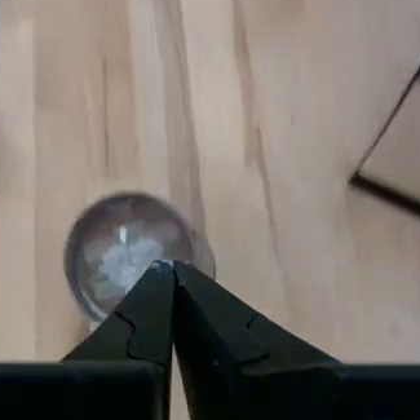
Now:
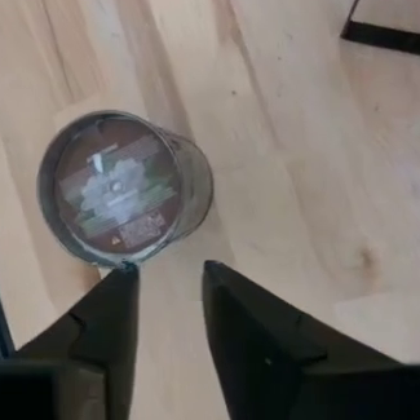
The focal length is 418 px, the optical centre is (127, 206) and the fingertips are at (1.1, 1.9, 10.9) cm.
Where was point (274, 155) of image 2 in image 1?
[273, 269]
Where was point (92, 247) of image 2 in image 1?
[97, 308]
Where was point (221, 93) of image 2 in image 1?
[237, 204]
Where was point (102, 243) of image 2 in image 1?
[107, 306]
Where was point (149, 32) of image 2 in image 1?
[188, 142]
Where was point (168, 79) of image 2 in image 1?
[195, 182]
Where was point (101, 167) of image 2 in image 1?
[125, 239]
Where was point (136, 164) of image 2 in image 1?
[155, 245]
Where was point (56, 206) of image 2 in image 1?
[75, 263]
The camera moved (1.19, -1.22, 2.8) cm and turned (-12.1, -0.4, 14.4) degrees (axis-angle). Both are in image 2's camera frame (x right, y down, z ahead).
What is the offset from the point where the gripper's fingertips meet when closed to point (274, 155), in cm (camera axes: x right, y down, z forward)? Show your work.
Match in image 1: (273, 269)
Lens distortion: small
With the camera's turn undone = (273, 269) rotated by (12.1, 0.4, -14.4) degrees = (276, 142)
Disparity in y = 142 − 155 = -13 px
Pixels from centre = 142 − 206 = -64 px
Depth = (focal length × move down − pixels from centre × move ahead) ÷ disparity = (418 × (-1.22) − (-64) × 2.8) ÷ (-13) = (-509.96 − (-179.2)) ÷ (-13) = -330.76 ÷ (-13) = 25.4 cm
Right of the camera = (x − centre x) × depth ÷ focal length = (274 − 127) × 25.4 ÷ 418 = 8.9 cm
Down from the camera = (y − centre y) × depth ÷ focal length = (155 − 206) × 25.4 ÷ 418 = -3.1 cm
From the fingertips = (right, down, depth) − fingertips = (8.9, -3.1, 25.4) − (1.1, 1.9, 10.9) = (7.8, -5.0, 14.5) cm
Between the fingers? no
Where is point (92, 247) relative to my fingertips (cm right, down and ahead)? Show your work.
Match in image 1: (97, 308)
Lens distortion: small
With the camera's turn undone = (97, 308) rotated by (12.1, 0.4, -14.4) degrees = (115, 222)
Disparity in y = 222 − 247 = -25 px
Pixels from centre = 222 − 206 = 16 px
Depth = (focal length × move down − pixels from centre × move ahead) ÷ disparity = (418 × (-1.22) − 16 × 2.8) ÷ (-25) = (-509.96 − 44.8) ÷ (-25) = -554.76 ÷ (-25) = 22.2 cm
Right of the camera = (x − centre x) × depth ÷ focal length = (92 − 127) × 22.2 ÷ 418 = -1.9 cm
Down from the camera = (y − centre y) × depth ÷ focal length = (247 − 206) × 22.2 ÷ 418 = 2.2 cm
From the fingertips = (right, down, depth) − fingertips = (-1.9, 2.2, 22.2) − (1.1, 1.9, 10.9) = (-3.0, 0.3, 11.3) cm
Between the fingers? no
